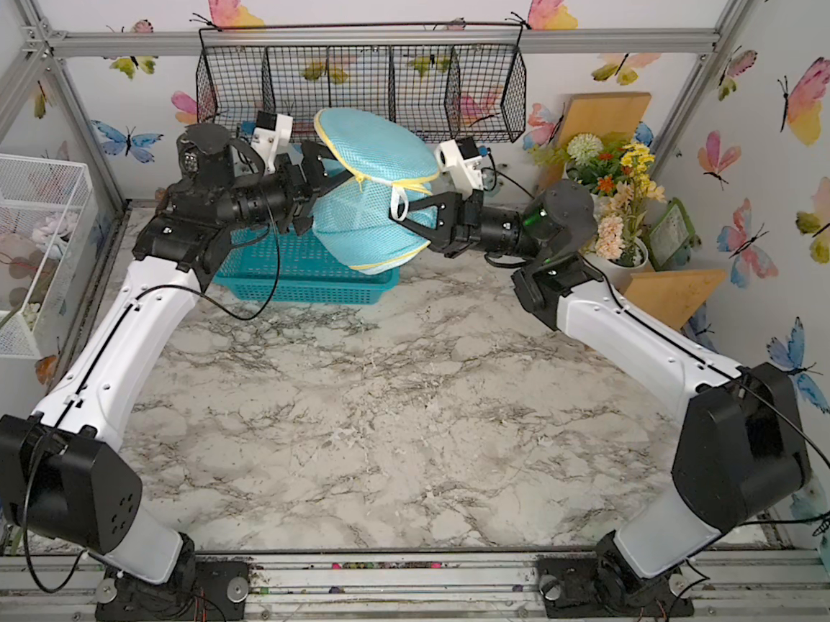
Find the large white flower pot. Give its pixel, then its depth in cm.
(601, 157), 99.8 cm
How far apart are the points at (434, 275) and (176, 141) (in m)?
0.67
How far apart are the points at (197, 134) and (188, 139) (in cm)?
1.0
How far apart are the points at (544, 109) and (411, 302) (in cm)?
46.8
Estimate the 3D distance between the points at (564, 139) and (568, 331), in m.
0.56
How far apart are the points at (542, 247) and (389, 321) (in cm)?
46.7
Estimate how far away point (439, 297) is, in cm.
107.3
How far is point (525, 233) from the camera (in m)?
0.63
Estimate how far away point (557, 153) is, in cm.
104.8
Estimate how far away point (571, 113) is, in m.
1.02
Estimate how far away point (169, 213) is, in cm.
59.4
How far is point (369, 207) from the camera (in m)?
0.66
